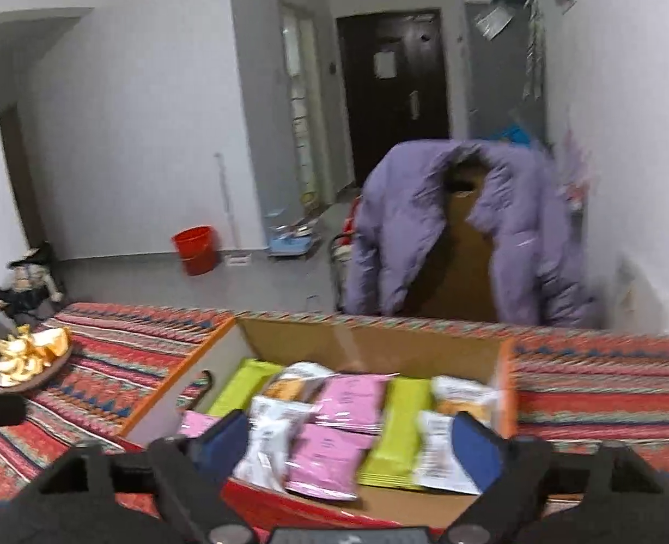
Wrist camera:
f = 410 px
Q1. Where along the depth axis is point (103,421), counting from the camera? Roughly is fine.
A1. Approximately 0.4 metres.

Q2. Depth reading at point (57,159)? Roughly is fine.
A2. That's 3.2 metres.

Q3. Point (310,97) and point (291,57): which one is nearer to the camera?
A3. Point (291,57), by the look of it.

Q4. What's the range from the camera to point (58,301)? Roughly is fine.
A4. That's 2.0 metres.

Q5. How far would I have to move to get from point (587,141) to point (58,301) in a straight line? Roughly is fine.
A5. Estimated: 2.9 metres.

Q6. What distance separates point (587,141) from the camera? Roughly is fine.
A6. Maybe 1.5 metres.

